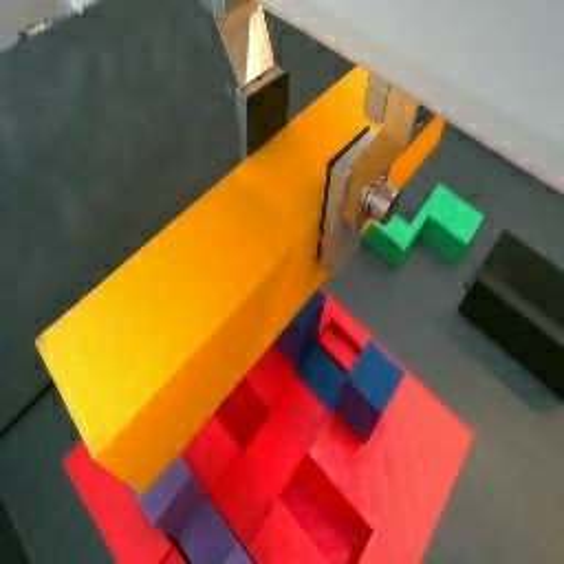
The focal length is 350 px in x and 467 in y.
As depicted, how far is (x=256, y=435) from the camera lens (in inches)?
11.11

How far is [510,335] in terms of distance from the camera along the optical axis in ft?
1.15

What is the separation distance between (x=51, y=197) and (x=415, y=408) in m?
0.36

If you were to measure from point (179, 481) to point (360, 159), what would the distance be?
0.17m

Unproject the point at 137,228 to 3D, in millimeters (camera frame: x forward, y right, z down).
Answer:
(378, -151, -47)

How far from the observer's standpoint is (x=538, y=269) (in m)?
0.38

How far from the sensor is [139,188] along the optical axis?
377mm

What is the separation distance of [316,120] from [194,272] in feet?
0.27

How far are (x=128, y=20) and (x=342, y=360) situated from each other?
0.34 metres

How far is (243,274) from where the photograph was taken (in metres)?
0.12

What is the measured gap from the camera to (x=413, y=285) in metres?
0.40

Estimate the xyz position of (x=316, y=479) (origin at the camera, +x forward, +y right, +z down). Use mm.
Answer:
(280, 33, 119)

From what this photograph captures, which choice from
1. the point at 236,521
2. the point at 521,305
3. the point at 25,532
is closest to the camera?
the point at 236,521

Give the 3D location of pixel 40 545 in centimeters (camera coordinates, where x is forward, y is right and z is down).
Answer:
(28.4, -19.5, 16.3)

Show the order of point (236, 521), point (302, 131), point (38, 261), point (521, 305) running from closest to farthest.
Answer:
point (302, 131)
point (236, 521)
point (38, 261)
point (521, 305)

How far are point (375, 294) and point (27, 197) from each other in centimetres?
36.1

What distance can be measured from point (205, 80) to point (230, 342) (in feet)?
1.18

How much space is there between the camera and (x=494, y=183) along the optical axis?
1.549 feet

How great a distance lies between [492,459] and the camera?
1.043 feet

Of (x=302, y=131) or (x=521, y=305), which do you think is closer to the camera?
(x=302, y=131)

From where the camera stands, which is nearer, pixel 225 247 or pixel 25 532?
pixel 225 247

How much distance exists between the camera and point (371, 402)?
228 mm
